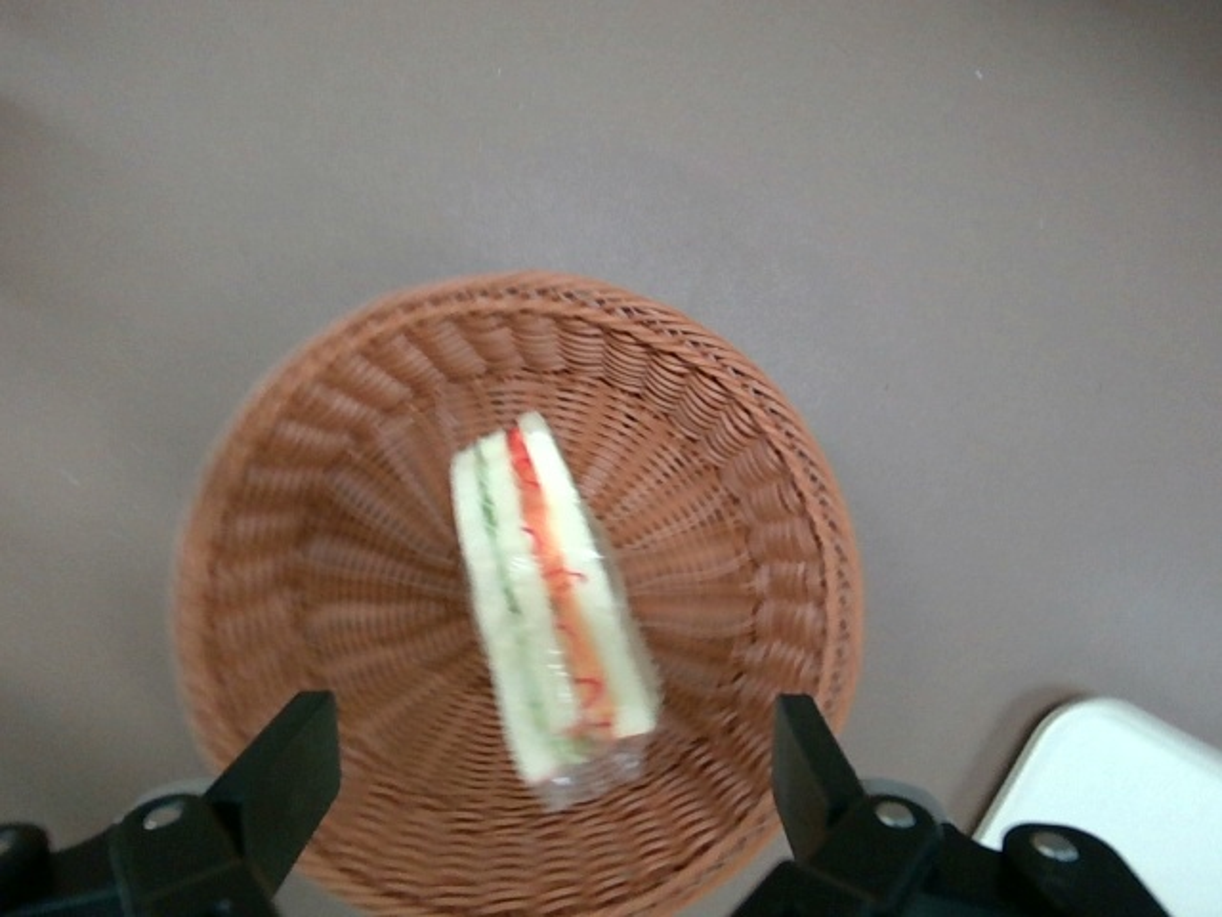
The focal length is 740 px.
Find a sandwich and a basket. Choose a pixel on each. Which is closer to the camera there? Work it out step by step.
Sandwich: pixel (545, 595), depth ~ 26.5 cm
Basket: pixel (346, 554), depth ~ 35.1 cm
Compare the depths: 26.5 < 35.1
Answer: sandwich
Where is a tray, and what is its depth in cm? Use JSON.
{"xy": [1127, 784], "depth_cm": 38.3}
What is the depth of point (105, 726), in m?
0.362
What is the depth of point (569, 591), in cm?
26.5
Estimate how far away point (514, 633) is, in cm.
25.9
